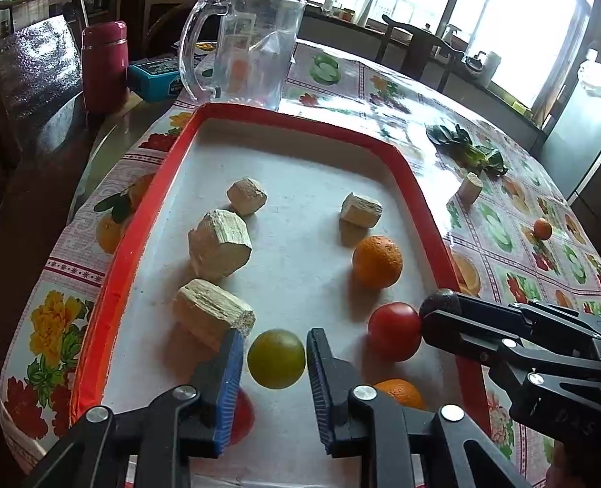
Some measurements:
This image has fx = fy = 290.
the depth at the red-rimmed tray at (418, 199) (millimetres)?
246 millimetres.

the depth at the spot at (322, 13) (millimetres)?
1231 millimetres.

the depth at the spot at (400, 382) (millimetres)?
125 millimetres.

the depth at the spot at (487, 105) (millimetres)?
1354 millimetres.

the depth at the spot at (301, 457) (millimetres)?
113 millimetres.

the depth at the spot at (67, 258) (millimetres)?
144 millimetres.

